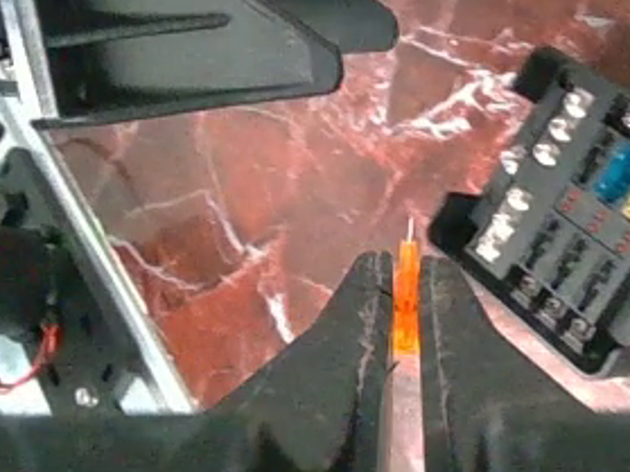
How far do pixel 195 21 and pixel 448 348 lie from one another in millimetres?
169

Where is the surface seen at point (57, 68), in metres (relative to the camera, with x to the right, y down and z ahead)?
(-0.070, -0.046, 0.248)

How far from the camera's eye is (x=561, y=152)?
0.977 ft

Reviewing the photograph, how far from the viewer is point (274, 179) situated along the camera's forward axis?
436 millimetres

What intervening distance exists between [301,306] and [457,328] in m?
0.022

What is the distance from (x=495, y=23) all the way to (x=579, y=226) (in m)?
0.106

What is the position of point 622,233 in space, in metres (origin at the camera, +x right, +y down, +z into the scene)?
(0.100, -0.001, 0.280)

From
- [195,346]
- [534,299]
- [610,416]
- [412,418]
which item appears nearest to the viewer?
[610,416]

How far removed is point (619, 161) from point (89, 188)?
358mm

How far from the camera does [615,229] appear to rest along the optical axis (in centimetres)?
28.1

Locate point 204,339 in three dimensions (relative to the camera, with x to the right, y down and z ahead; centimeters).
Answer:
(-5.4, 5.1, 45.6)

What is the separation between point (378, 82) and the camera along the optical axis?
39.5 centimetres

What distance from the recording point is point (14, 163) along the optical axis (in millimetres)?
589

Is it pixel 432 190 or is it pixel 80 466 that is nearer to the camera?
pixel 80 466

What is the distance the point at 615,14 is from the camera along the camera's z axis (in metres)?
0.316

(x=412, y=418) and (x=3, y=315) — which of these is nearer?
(x=412, y=418)

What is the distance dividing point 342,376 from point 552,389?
0.073 ft

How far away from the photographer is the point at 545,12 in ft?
1.108

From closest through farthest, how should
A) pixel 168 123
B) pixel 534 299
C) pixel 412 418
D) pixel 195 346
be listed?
pixel 534 299 < pixel 412 418 < pixel 195 346 < pixel 168 123

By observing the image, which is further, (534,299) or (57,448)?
(534,299)

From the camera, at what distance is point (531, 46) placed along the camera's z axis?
1.116ft

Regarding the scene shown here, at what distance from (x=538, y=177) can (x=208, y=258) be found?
0.209 m

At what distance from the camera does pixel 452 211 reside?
0.327 metres
